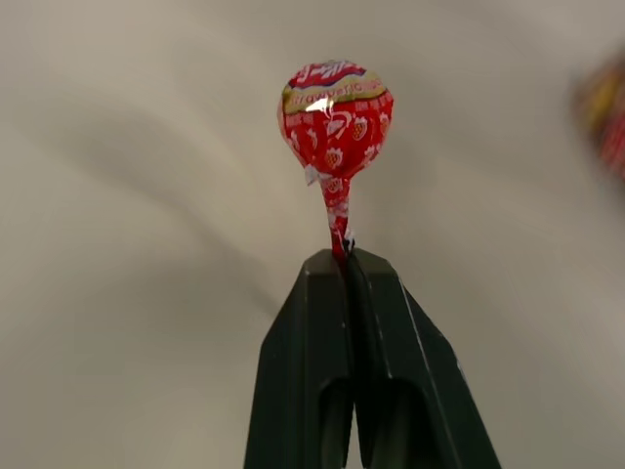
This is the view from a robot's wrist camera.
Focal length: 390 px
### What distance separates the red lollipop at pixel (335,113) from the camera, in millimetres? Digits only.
86

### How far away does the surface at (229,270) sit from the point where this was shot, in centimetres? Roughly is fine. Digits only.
11

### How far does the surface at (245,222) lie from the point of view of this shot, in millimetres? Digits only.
122

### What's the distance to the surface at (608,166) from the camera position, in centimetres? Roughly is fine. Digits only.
20

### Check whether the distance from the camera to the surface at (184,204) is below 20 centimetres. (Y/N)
Y

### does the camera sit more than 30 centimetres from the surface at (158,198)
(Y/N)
N

